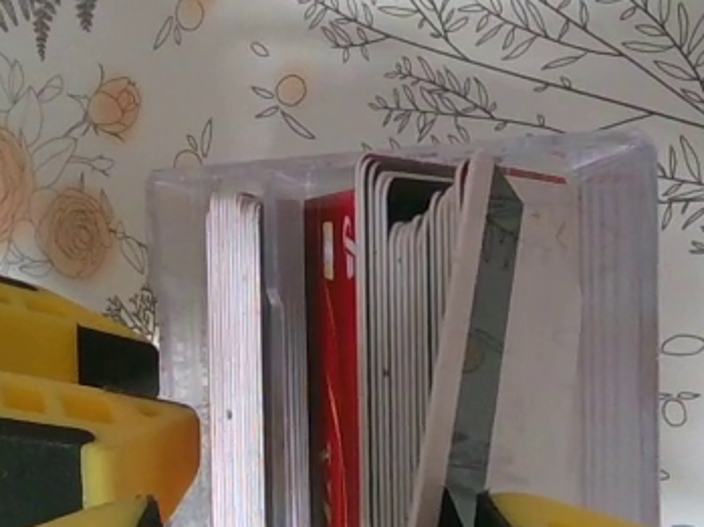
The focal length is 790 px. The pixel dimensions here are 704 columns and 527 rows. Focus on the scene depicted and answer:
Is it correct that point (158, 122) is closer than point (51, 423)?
No

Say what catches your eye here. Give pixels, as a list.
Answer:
- clear box (608, 315)

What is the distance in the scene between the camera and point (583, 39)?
0.555ft

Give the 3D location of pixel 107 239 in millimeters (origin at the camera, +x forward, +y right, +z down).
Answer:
(226, -71, -7)

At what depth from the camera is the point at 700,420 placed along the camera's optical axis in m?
0.164

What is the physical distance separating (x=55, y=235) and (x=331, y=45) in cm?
10.4

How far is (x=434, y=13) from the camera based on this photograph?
7.17 inches

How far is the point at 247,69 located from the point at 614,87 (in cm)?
9.1

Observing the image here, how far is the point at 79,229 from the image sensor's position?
9.05 inches

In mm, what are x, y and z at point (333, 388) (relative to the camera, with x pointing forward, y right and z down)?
(130, -3, 20)

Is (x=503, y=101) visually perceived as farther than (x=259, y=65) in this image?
No

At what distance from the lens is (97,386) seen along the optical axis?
0.616ft

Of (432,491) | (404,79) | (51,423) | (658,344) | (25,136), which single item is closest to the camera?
(432,491)

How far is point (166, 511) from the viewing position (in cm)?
15.3

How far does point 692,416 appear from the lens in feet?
0.539

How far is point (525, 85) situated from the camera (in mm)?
175

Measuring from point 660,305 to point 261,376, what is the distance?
84mm

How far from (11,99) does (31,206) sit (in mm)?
35
